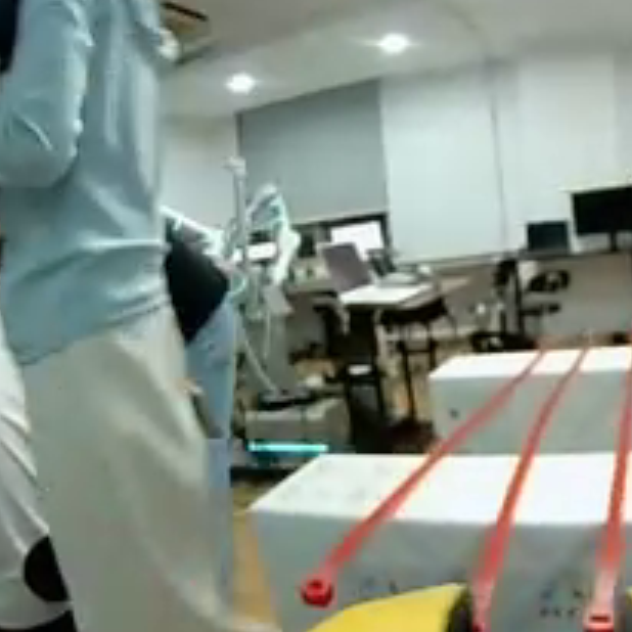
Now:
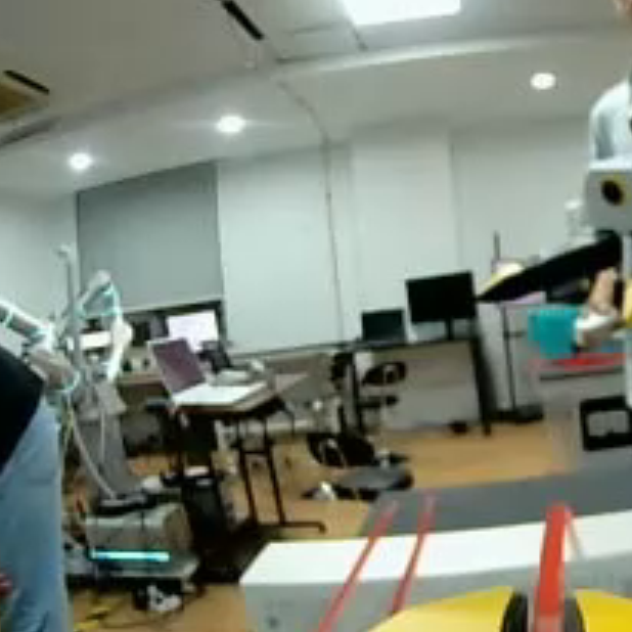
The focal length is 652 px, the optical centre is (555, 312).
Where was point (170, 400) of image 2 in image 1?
[337, 299]
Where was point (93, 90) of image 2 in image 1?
[253, 15]
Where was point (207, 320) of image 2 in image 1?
[372, 231]
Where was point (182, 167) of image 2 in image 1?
[347, 85]
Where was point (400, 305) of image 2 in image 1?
[565, 216]
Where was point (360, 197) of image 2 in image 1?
[525, 113]
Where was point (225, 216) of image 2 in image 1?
[390, 131]
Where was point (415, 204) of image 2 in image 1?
[580, 119]
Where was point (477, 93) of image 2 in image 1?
out of view
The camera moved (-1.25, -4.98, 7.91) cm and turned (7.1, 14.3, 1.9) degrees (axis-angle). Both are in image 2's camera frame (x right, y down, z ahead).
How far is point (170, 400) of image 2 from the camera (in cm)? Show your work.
Same point in image 1: (337, 299)
Lens distortion: too large to triangulate
Depth by eye ≈ 207.9 cm
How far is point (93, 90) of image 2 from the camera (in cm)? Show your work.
Same point in image 1: (253, 15)
Lens distortion: too large to triangulate
Depth by eye ≈ 310.9 cm
